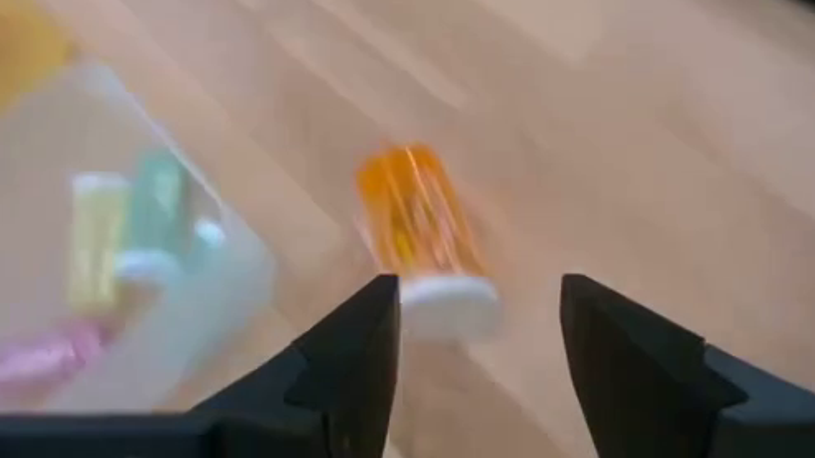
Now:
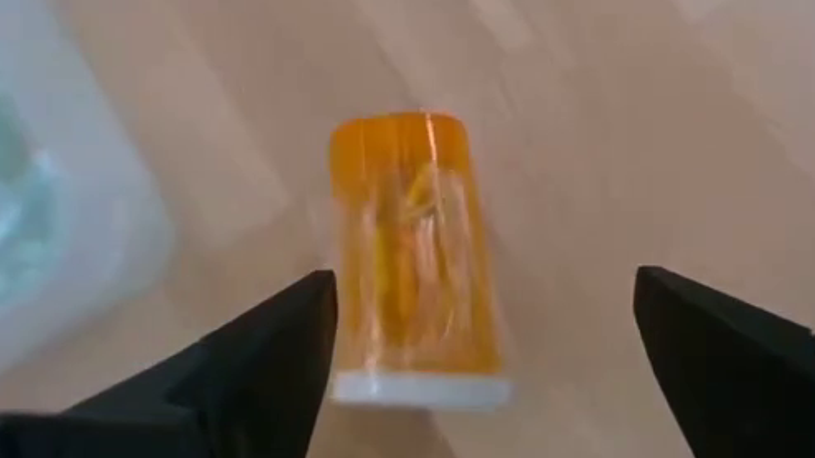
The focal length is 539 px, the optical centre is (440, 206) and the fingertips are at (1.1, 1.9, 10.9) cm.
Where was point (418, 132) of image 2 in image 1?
[403, 156]
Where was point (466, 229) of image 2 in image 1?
[444, 203]
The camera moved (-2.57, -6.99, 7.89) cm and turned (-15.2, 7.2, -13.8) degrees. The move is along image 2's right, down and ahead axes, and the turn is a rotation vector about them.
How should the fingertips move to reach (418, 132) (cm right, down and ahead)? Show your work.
In image 1: (403, 156)
Lens distortion: small
Without the rotation = (403, 156) rotated by (15.2, -7.2, 13.8) degrees = (362, -13)
Shift in y = -13 − 132 = -145 px
Pixels from centre = -13 − 206 = -219 px
Depth = (focal length × move down − pixels from centre × move ahead) / shift = (539 × (-6.99) − (-219) × 7.89) / (-145) = (-3767.61 − (-1727.91)) / (-145) = -2039.7 / (-145) = 14.1 cm
Right of the camera = (x − centre x) × depth / focal length = (418 − 440) × 14.1 / 539 = -0.6 cm
Down from the camera = (y − centre y) × depth / focal length = (132 − 206) × 14.1 / 539 = -1.9 cm
From the fingertips = (right, down, depth) − fingertips = (-0.6, -1.9, 14.1) − (1.1, 1.9, 10.9) = (-1.7, -3.8, 3.2) cm
Between the fingers? no
